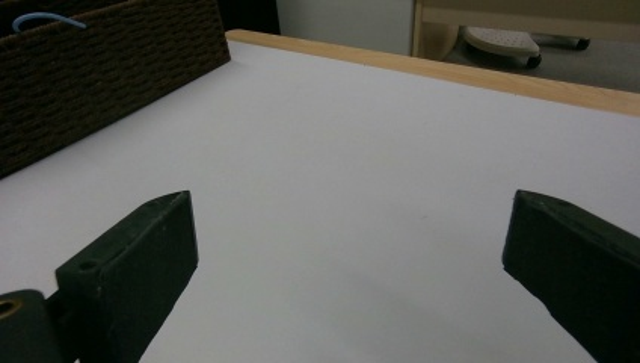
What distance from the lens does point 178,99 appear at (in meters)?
0.456

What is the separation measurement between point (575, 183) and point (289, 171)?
243mm

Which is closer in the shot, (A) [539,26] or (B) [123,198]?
(B) [123,198]

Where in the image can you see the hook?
(46, 14)

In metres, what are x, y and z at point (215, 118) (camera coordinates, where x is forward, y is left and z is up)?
(0.406, 0.129, 0.077)

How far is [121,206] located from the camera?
1.002ft

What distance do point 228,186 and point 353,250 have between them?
0.453 ft

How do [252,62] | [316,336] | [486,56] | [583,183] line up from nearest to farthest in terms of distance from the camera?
[316,336] → [583,183] → [252,62] → [486,56]

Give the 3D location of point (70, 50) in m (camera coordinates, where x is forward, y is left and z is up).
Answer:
(0.363, 0.278, 0.145)

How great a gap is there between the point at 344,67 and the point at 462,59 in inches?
61.07

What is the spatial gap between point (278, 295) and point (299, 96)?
0.901 feet

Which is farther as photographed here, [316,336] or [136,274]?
[316,336]

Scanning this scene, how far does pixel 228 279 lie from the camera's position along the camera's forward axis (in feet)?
0.773

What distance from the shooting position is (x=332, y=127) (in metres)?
0.363

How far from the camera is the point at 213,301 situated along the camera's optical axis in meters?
0.224

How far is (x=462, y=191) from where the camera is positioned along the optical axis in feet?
0.894

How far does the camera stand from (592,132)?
30.7 cm

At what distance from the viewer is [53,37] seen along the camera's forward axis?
0.348 m
